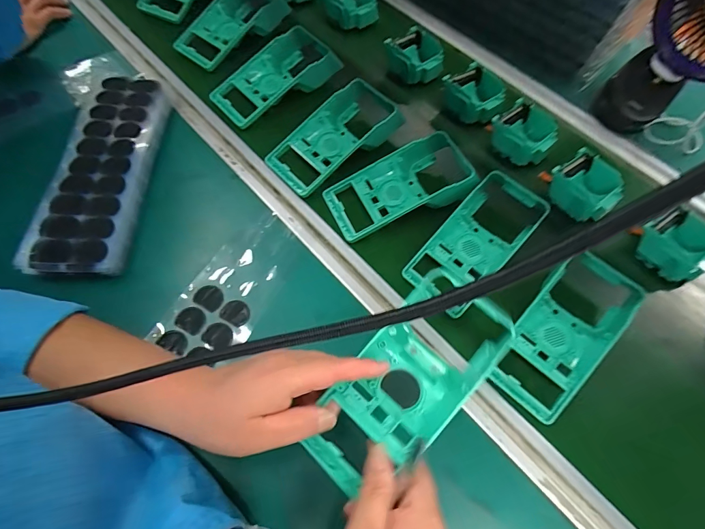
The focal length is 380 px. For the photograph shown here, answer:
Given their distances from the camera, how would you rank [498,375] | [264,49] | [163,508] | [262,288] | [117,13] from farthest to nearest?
[117,13]
[264,49]
[262,288]
[498,375]
[163,508]

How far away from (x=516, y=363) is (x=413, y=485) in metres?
0.194

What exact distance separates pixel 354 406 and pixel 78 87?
61.6cm

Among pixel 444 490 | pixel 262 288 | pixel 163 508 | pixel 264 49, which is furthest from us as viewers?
pixel 264 49

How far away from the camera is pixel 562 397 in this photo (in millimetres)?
366

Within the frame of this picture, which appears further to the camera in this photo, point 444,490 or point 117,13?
point 117,13

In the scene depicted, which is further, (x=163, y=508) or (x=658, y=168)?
(x=658, y=168)

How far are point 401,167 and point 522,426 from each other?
12.68 inches

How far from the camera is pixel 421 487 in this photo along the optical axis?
0.256 meters

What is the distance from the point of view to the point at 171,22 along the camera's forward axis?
663 millimetres

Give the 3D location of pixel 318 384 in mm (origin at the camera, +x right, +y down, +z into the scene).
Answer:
(-24, 85, 271)

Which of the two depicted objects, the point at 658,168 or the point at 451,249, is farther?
the point at 658,168

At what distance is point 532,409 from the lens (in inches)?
14.48

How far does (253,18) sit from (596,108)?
0.559 meters

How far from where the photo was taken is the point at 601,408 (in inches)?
16.42

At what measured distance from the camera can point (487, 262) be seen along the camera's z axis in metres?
0.433

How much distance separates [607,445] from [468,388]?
0.248m

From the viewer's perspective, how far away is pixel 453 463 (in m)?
0.336

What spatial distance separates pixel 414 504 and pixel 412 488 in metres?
0.010

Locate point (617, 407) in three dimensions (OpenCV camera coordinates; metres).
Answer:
(0.291, 0.158, 0.417)

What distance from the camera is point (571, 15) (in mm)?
587

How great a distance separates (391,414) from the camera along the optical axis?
0.292 m

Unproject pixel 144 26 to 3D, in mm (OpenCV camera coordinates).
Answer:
(-381, -437, 696)
